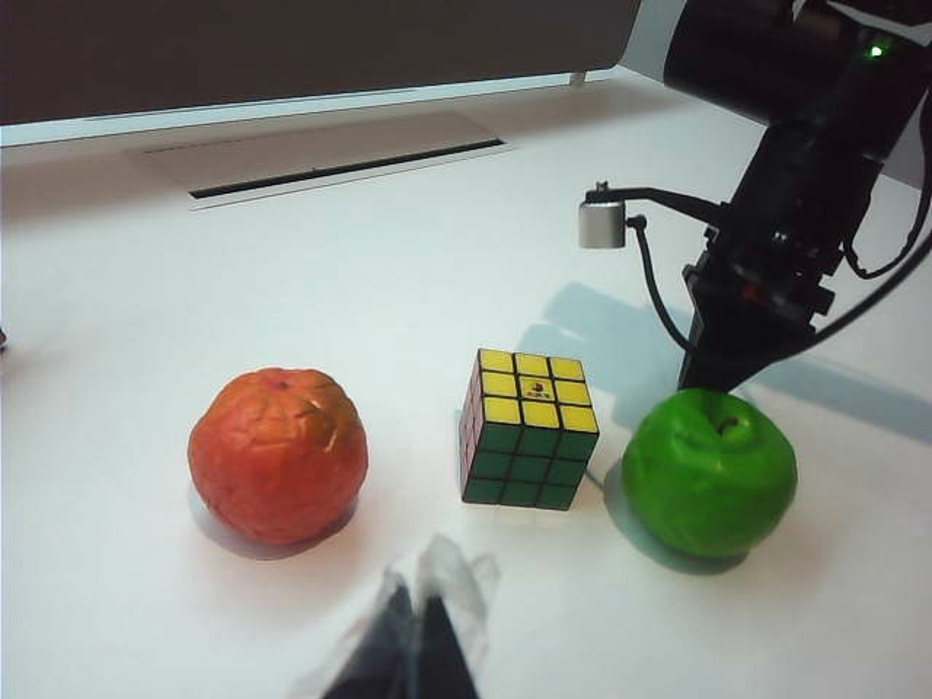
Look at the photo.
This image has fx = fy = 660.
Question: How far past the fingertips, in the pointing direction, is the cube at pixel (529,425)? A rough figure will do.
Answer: Along where the gripper points, the separation between its tips and the cube at pixel (529,425) is 7 in.

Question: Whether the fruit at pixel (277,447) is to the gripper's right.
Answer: Nope.

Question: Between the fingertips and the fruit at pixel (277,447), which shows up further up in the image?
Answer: The fruit at pixel (277,447) is further up in the image.

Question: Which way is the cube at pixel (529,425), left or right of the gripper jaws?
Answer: To grasp the cube at pixel (529,425), the jaws have to slide right.

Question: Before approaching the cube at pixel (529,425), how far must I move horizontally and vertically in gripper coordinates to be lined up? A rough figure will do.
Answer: The sideways and vertical offset from the gripper's axis to the cube at pixel (529,425) is 1 in right and 4 in down.

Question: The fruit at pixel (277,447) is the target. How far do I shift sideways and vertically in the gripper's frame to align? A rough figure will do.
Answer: To line the gripper up with the fruit at pixel (277,447) in its own frame, it should move 3 in left and 3 in down.

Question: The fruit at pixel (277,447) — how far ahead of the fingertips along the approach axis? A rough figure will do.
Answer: The approach-axis offset between the TCP and the fruit at pixel (277,447) is 6 in.

